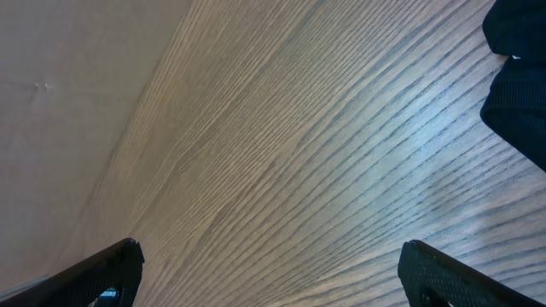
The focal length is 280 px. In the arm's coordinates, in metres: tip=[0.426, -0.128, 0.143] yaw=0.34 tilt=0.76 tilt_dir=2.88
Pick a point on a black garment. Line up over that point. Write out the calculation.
Black garment: at (514, 24)
Where the gripper would land: (391, 193)
Error right in the image: about 0.069 m
Error up in the image: about 0.107 m
Image right, in the arm's axes = (cos(yaw), sin(yaw)) = (cos(0.34), sin(0.34)) = (0.943, 0.333)
Image up, in the arm's axes = (-sin(yaw), cos(yaw)) = (-0.333, 0.943)
Move = error right * image right + error up * image up = 0.069 * (0.943, 0.333) + 0.107 * (-0.333, 0.943) = (0.029, 0.124) m
New position = tip + move = (0.426, -0.128) + (0.029, 0.124) = (0.455, -0.004) m
Length of the move = sqrt(0.029^2 + 0.124^2) = 0.127 m
Lined up before the move (within 0.02 m)? 0.127 >= 0.02, so no
